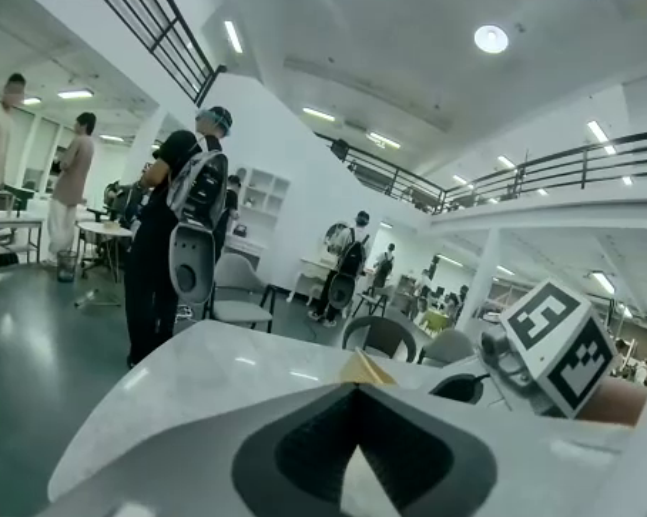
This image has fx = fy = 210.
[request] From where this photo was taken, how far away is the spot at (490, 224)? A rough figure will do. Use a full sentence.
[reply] The range from the camera to the spot at (490, 224) is 2.9 m.
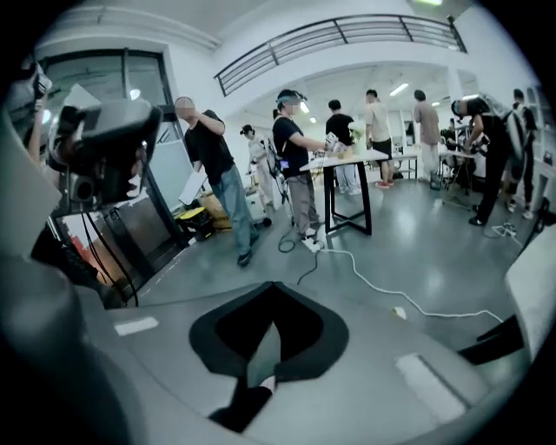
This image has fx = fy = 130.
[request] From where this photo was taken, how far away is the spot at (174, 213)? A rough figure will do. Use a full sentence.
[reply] The range from the camera to the spot at (174, 213) is 2.1 m.
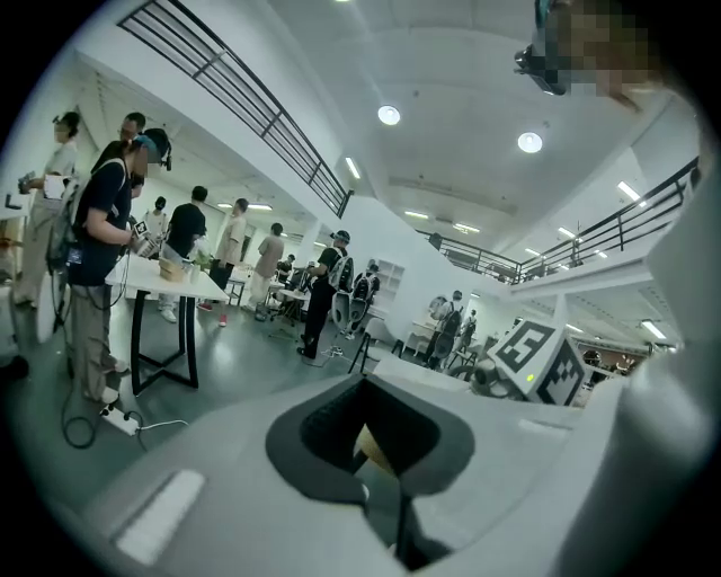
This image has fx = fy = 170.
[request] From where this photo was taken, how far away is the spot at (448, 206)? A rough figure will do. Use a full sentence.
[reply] The range from the camera to the spot at (448, 206) is 6.2 m.
